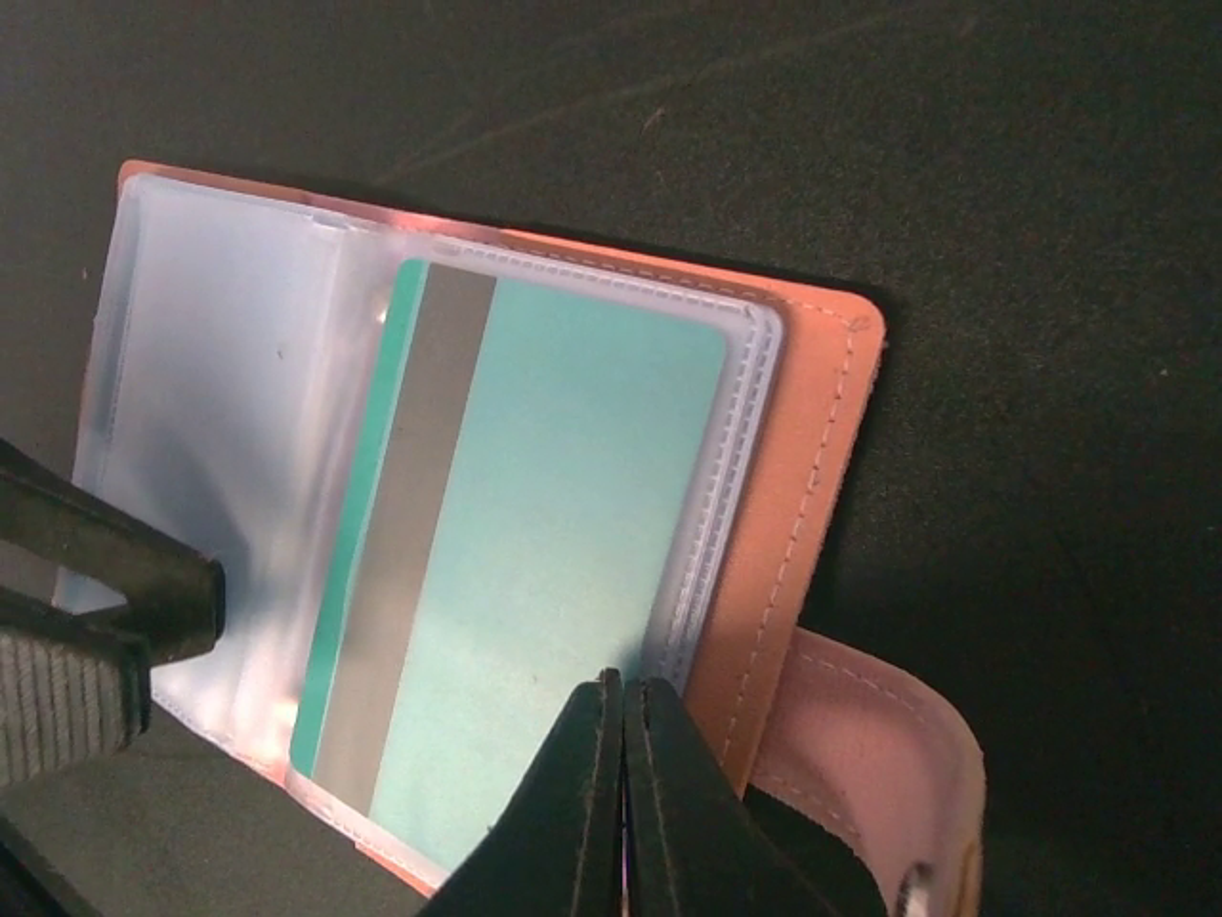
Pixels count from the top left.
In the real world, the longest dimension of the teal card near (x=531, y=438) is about 3.5 inches.
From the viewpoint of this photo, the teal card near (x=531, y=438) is 4.1 inches away.
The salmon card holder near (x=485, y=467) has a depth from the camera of 4.3 inches.
